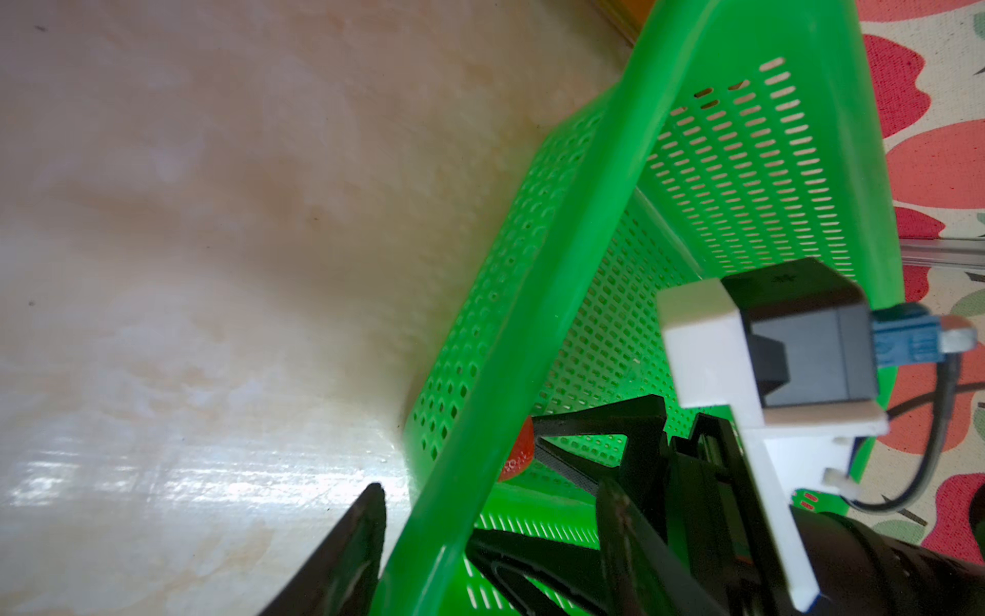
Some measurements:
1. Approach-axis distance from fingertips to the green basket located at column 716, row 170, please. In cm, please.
approx. 13 cm
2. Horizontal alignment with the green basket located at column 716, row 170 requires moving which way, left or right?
right
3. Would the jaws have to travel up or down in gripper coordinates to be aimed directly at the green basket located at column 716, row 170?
up
